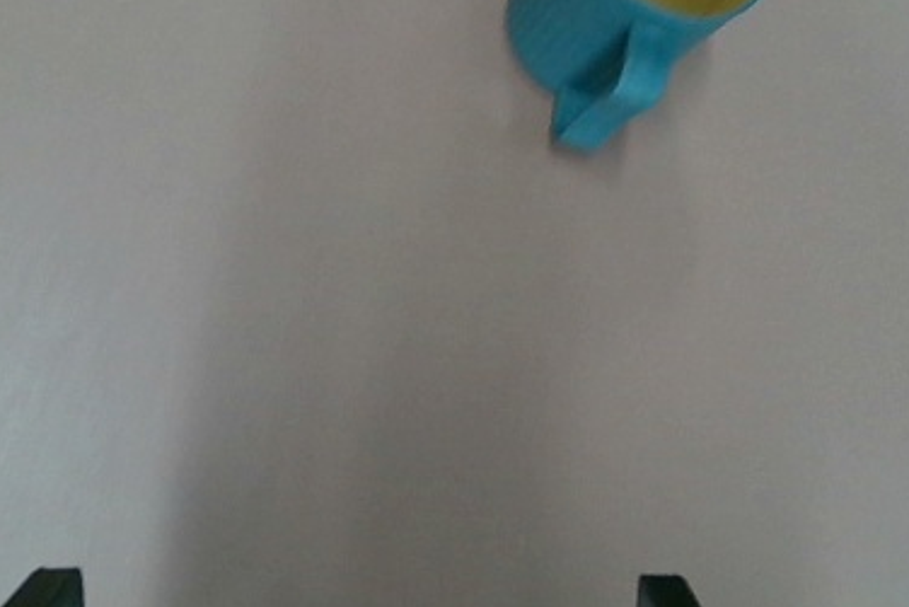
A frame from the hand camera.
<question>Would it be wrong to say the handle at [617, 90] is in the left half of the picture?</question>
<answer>yes</answer>
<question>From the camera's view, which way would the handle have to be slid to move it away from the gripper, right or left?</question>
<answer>right</answer>
